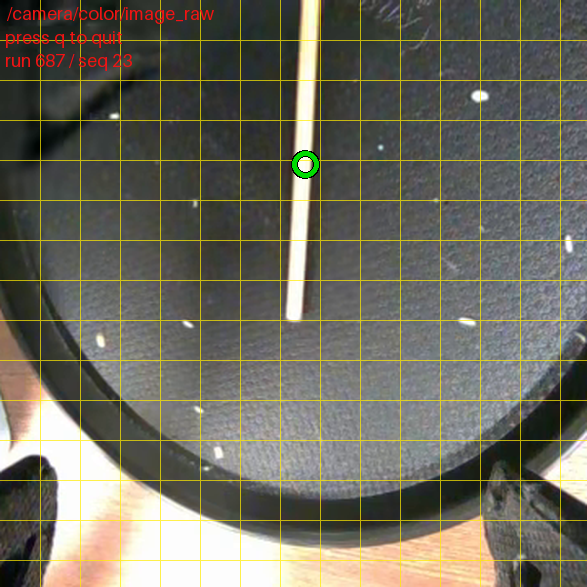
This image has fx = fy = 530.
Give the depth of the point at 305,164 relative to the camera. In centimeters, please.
24.7
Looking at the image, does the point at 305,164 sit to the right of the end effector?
Yep.
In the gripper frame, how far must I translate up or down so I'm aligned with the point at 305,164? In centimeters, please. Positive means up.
2.3
